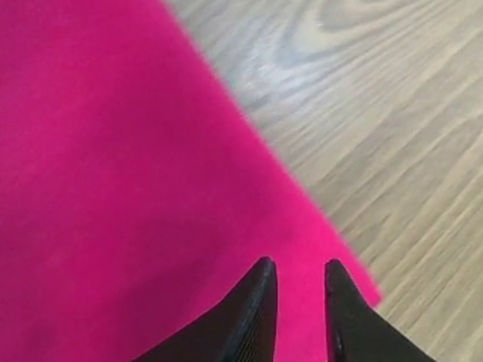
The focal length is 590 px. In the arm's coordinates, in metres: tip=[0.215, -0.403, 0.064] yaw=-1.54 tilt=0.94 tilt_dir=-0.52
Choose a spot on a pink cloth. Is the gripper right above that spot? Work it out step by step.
Pink cloth: pixel (55, 187)
Spot straight below the gripper: (221, 245)
Error right in the image ≈ -0.048 m
Error up in the image ≈ 0.021 m
Image right, in the arm's axes = (cos(yaw), sin(yaw)) = (cos(-1.54), sin(-1.54)) = (0.031, -1.000)
Image up, in the arm's axes = (-sin(yaw), cos(yaw)) = (1.000, 0.031)
Move = error right × image right + error up × image up = -0.048 × (0.031, -1.000) + 0.021 × (1.000, 0.031) = (0.020, 0.049) m
New position = tip + move = (0.215, -0.403) + (0.020, 0.049) = (0.235, -0.354) m
Length of the move = √(0.020² + 0.049²) = 0.053 m
Lined up (within 0.02 m)? 0.053 ≥ 0.02, so no
